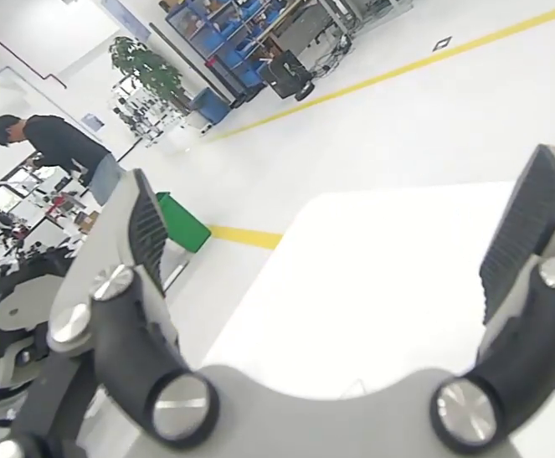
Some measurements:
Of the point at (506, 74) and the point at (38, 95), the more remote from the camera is the point at (38, 95).
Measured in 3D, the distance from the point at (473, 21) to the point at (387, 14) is 5 ft.
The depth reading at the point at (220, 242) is 9 ft.
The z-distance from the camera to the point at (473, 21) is 7 ft.
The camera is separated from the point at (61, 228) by 10 ft.
